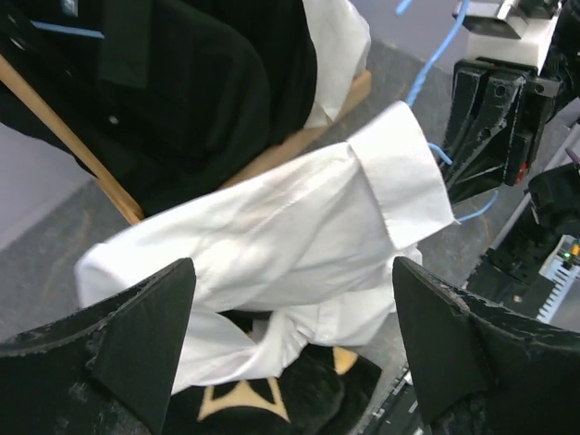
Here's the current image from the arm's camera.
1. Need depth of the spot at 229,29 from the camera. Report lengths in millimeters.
384 millimeters
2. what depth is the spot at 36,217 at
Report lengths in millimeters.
742 millimeters
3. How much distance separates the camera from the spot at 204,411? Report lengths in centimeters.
44.3 centimeters
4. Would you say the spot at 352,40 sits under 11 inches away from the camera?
no
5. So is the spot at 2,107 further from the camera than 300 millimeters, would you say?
yes
